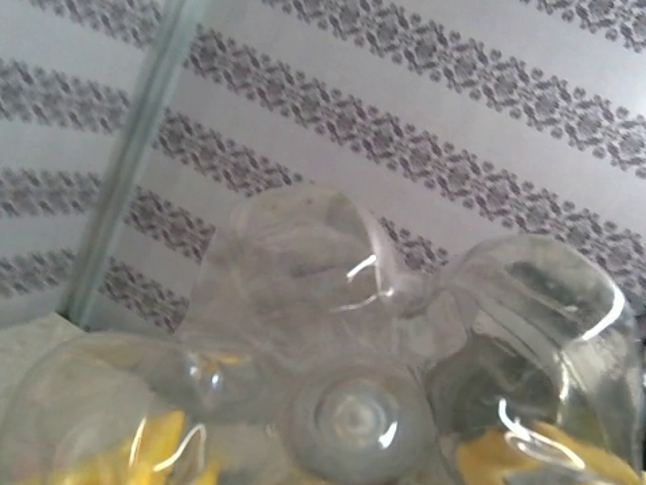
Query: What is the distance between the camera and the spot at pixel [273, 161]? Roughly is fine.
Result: About 801 mm
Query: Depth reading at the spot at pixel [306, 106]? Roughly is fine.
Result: About 776 mm
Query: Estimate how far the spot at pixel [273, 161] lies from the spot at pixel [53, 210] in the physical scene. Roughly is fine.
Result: About 328 mm
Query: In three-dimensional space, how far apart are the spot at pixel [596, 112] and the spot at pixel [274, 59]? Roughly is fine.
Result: About 449 mm
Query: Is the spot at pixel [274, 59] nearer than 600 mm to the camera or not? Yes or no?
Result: No
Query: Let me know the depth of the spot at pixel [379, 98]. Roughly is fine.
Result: About 745 mm
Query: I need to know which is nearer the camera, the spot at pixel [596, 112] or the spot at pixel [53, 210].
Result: The spot at pixel [596, 112]
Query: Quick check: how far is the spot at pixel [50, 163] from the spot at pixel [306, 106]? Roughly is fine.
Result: About 362 mm
